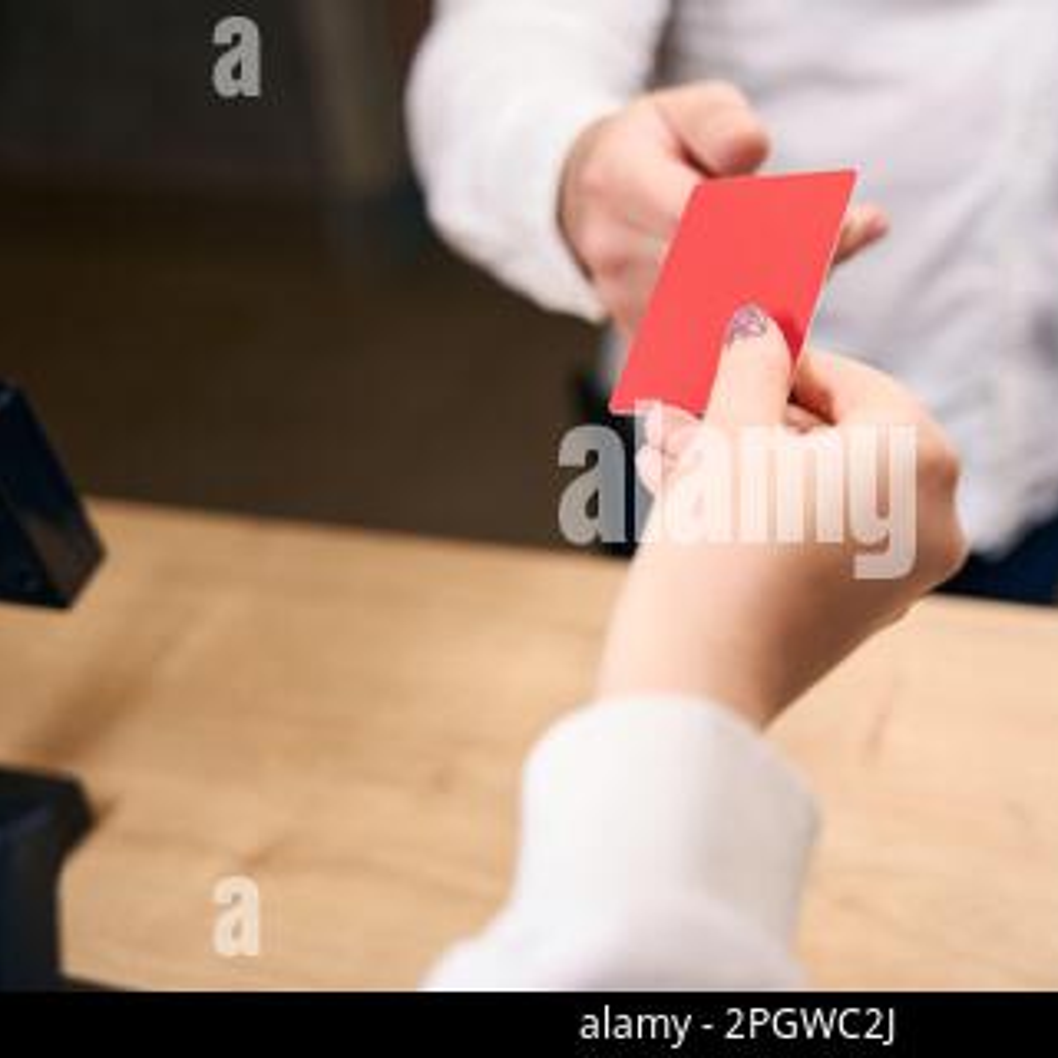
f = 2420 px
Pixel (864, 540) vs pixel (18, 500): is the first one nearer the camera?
Yes
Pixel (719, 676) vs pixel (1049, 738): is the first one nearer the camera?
Yes
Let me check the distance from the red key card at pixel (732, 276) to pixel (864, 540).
Roughly 10.1 centimeters
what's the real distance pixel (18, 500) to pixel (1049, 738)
Roughly 39.4 centimeters
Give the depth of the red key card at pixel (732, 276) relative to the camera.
Roughly 72.1 centimeters
